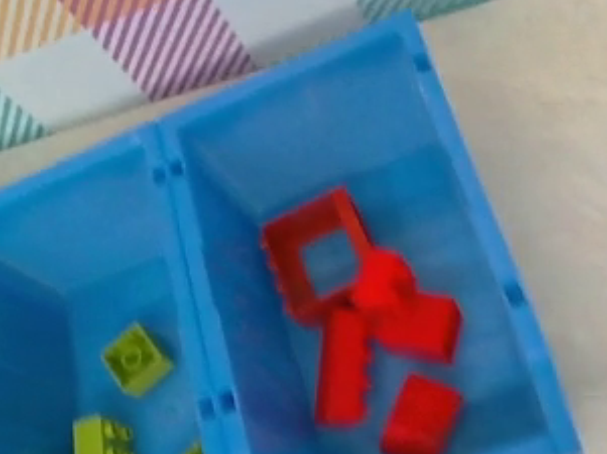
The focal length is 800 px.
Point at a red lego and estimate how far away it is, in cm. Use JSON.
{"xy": [426, 410], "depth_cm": 43.5}
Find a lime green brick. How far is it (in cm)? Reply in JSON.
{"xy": [134, 360], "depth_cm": 49.8}
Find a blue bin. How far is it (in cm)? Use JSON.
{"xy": [140, 229], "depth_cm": 50.3}
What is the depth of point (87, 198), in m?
0.463
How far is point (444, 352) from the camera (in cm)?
43.9
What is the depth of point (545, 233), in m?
0.475
